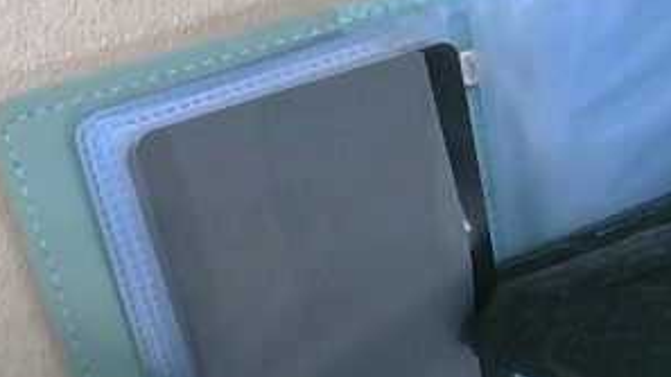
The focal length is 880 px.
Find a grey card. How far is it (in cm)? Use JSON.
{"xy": [301, 206], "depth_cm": 14.9}
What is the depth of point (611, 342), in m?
0.14
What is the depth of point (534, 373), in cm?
14.6
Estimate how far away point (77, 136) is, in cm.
14.1
